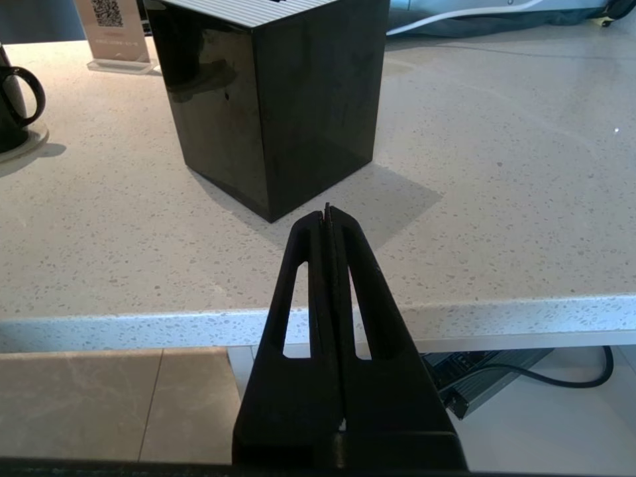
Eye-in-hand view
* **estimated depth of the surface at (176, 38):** 29.6 cm
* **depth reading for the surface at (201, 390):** 113.8 cm
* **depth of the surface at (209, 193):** 36.8 cm
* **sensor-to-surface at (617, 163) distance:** 39.8 cm
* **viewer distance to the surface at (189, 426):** 107.2 cm
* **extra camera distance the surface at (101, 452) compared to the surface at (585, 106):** 55.0 cm
